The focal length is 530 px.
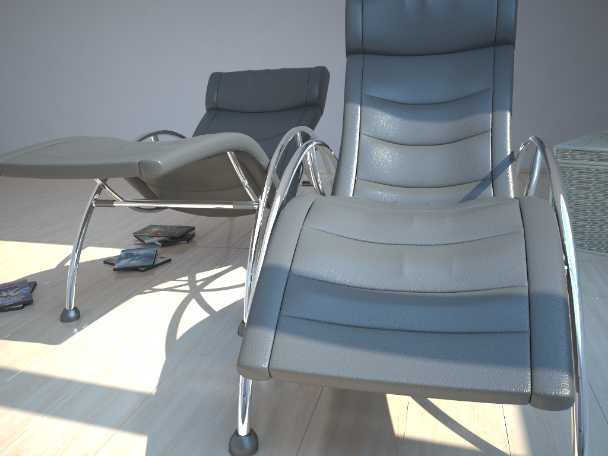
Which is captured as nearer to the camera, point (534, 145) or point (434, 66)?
point (534, 145)

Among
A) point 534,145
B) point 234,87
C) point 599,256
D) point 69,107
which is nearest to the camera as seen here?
point 534,145

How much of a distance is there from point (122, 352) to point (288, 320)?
96 centimetres

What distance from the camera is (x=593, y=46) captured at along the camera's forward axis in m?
4.21

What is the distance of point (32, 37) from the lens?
215 inches

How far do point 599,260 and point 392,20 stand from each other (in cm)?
146

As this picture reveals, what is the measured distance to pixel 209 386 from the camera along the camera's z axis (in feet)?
5.24

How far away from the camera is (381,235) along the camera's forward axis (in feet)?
4.38

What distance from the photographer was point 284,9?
474 centimetres

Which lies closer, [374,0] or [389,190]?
[389,190]

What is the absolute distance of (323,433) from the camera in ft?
4.46

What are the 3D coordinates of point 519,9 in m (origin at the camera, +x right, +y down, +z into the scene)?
(1.75, -1.77, 4.27)

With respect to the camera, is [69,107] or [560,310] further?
[69,107]

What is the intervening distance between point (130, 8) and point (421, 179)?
164 inches

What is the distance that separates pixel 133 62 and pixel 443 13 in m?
3.83

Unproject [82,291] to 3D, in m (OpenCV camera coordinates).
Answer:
(-1.01, 0.29, 2.40)

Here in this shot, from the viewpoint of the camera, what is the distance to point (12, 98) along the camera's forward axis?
5.71 metres

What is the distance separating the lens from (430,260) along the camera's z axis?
48.1 inches

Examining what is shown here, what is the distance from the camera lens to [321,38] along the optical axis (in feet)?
15.5

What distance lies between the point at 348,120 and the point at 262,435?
1.34m

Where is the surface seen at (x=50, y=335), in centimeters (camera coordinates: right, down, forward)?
(-95, 40, 199)

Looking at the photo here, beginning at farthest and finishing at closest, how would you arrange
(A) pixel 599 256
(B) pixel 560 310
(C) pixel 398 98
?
(A) pixel 599 256
(C) pixel 398 98
(B) pixel 560 310

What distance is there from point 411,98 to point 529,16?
271 centimetres
